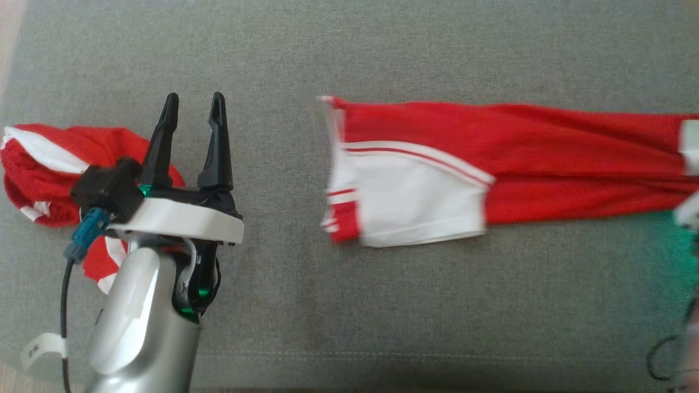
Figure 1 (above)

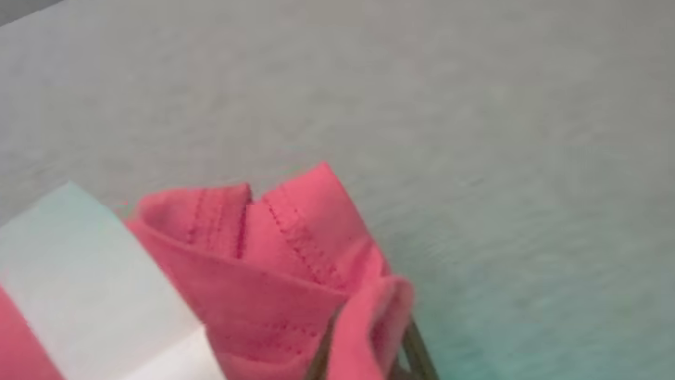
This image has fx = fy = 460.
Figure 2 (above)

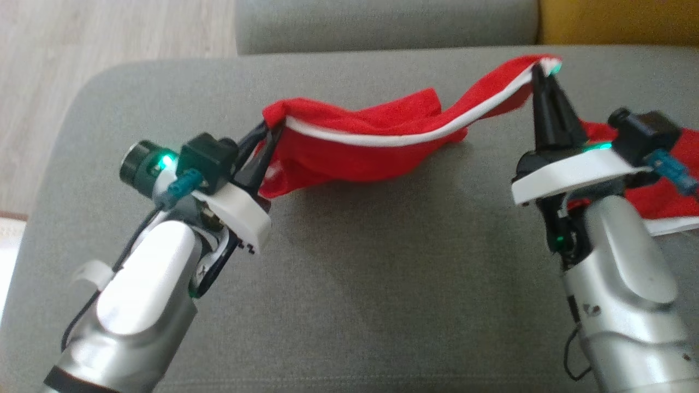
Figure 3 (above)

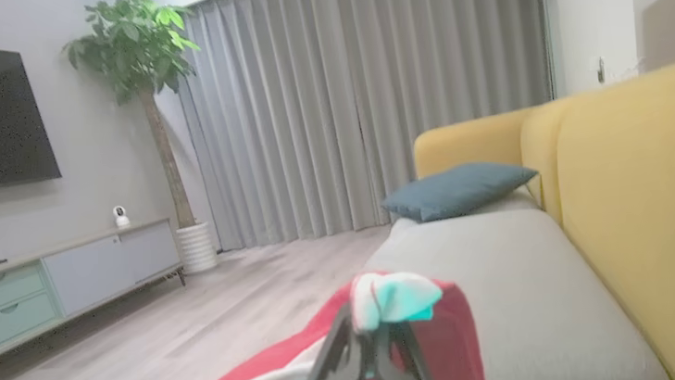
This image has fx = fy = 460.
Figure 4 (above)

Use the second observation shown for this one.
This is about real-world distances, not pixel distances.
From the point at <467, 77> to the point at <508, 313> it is nine centimetres.
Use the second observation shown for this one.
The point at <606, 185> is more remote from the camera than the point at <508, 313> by two centimetres.
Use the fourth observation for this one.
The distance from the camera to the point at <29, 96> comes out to two hundred seventy-seven centimetres.
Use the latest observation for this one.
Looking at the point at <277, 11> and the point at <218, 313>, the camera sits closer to the point at <218, 313>.
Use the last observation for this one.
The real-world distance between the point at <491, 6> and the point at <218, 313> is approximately two hundred eighty centimetres.
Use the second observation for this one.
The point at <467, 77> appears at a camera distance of seventeen centimetres.
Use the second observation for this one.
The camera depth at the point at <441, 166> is fifteen centimetres.
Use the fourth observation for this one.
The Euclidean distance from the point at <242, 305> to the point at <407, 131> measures two hundred centimetres.
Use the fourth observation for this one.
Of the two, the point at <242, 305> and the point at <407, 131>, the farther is the point at <407, 131>.
